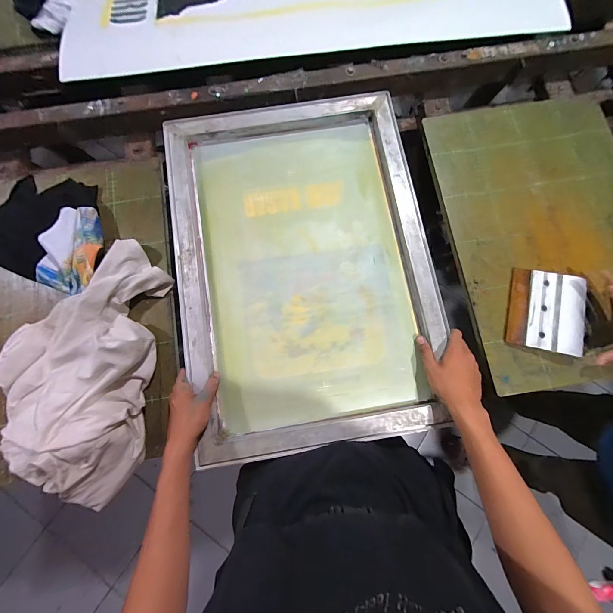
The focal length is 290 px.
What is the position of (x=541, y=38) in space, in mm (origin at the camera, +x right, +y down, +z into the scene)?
(515, -587, 637)

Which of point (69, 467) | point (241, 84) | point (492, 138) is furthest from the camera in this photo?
point (492, 138)

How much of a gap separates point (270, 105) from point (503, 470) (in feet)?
2.509

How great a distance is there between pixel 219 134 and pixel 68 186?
0.334 m

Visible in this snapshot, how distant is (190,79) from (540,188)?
79.8 cm

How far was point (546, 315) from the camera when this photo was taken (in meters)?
0.531

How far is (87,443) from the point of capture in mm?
443

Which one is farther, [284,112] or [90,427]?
[284,112]

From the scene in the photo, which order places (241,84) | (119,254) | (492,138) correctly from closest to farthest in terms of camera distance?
(119,254), (241,84), (492,138)

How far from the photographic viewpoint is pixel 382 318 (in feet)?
1.823

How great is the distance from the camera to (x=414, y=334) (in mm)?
544

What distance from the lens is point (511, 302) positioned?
0.551 metres

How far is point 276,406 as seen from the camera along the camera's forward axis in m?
0.527

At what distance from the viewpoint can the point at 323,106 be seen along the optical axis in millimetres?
600

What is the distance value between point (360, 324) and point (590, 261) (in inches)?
18.78

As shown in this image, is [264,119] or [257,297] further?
[264,119]

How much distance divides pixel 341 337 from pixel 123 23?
0.811 meters

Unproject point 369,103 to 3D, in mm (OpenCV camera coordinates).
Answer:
(131, -418, 598)

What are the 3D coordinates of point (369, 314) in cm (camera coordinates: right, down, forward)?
(12.0, 1.6, 55.6)

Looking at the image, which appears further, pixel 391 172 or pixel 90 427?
pixel 391 172

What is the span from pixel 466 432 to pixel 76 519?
1826mm

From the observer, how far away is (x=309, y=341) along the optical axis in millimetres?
548

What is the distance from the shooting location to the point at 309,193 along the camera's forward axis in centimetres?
59.3
